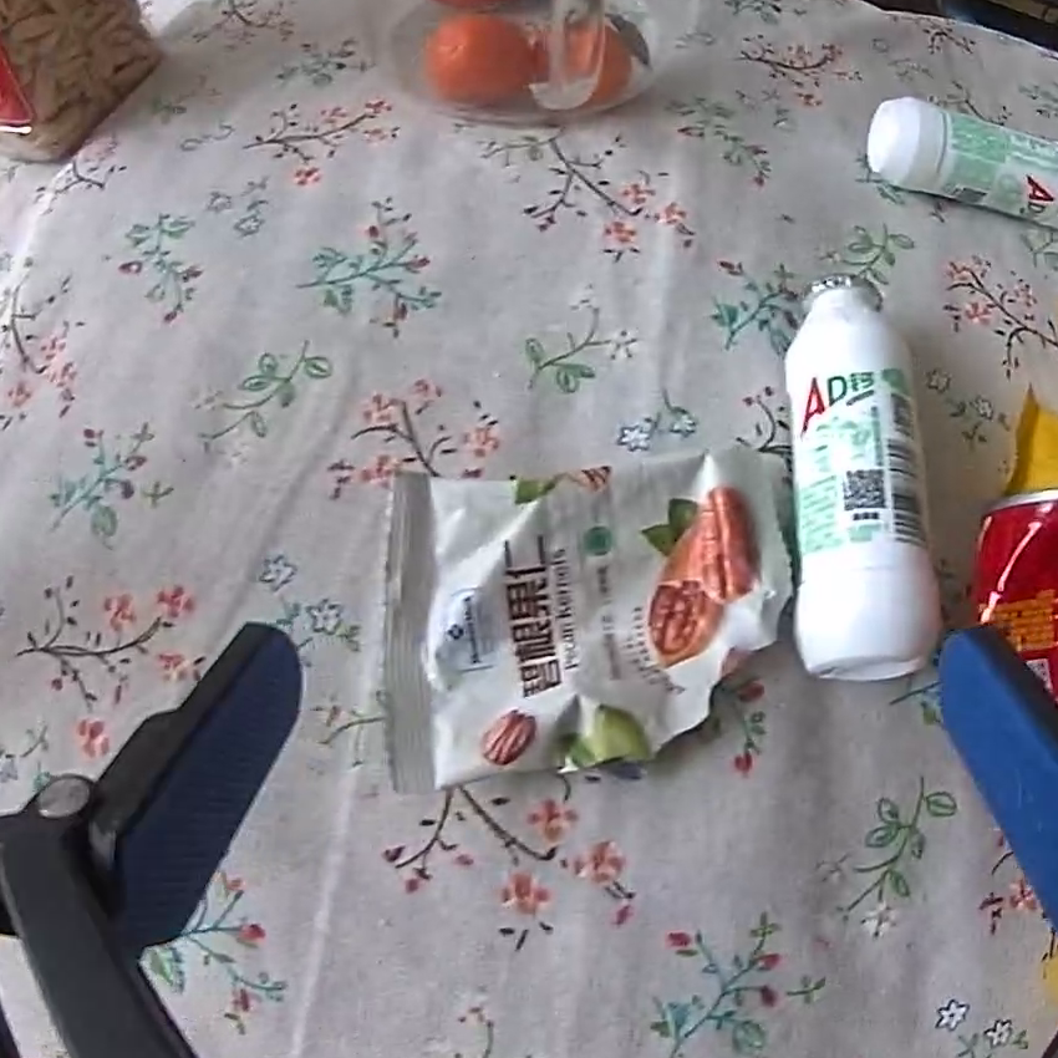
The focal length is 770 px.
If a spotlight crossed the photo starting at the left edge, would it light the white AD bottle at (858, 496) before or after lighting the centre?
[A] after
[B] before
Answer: A
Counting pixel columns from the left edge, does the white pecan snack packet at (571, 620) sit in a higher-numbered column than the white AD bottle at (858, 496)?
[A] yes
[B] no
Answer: B
